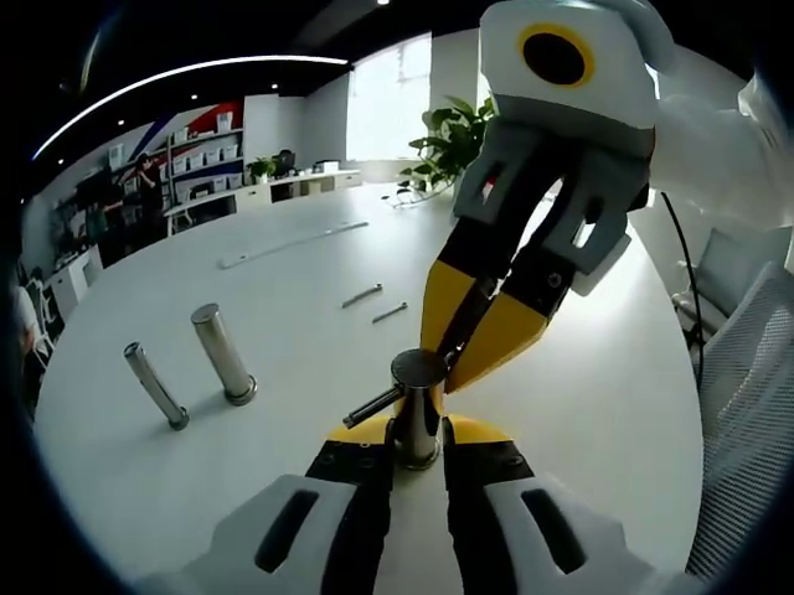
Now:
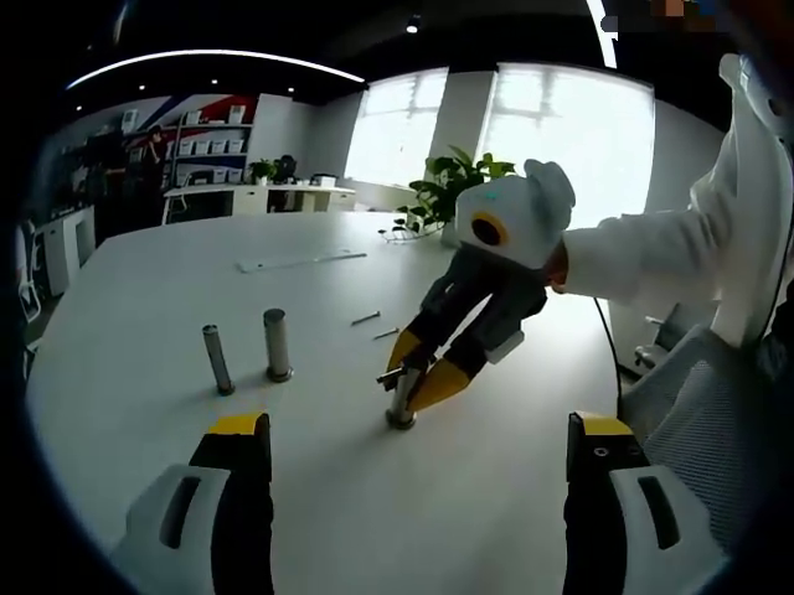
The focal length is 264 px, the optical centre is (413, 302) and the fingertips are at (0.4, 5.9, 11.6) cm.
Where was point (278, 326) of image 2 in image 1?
[213, 327]
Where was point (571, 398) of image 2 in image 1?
[636, 359]
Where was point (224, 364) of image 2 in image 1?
[163, 390]
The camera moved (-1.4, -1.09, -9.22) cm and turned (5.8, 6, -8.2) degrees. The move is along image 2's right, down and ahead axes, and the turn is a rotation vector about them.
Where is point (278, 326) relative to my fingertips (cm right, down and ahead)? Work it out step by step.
In image 1: (213, 327)
Lens distortion: too large to triangulate
Depth ≈ 18.8 cm
Right of the camera ≈ -10.7 cm
Down from the camera ≈ 1.9 cm
Offset = (right, down, depth) − fingertips = (-10.7, 1.9, 18.8) − (0.4, 5.9, 11.6) = (-11.1, -4.0, 7.2) cm
Between the fingers? no
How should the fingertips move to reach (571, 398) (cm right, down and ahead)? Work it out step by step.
In image 1: (636, 359)
Lens distortion: too large to triangulate
Depth ≈ 26.5 cm
Right of the camera ≈ 19.3 cm
Down from the camera ≈ 11.7 cm
Offset = (right, down, depth) − fingertips = (19.3, 11.7, 26.5) − (0.4, 5.9, 11.6) = (18.9, 5.8, 14.9) cm
Between the fingers? no
